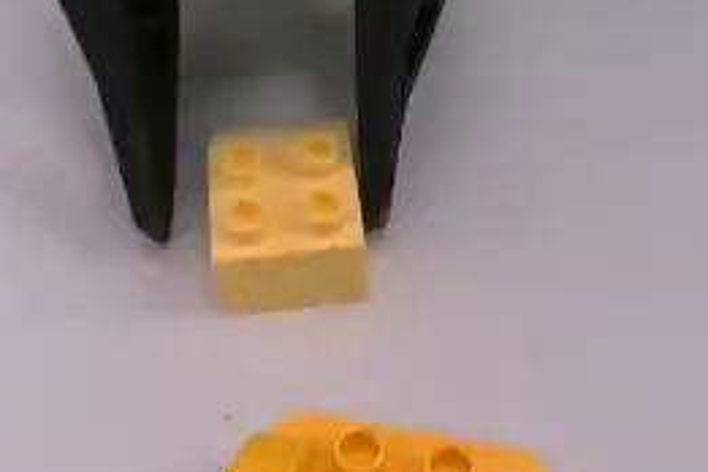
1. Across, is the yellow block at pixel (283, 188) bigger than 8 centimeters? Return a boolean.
false
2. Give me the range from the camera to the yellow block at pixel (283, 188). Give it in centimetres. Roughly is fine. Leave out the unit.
23
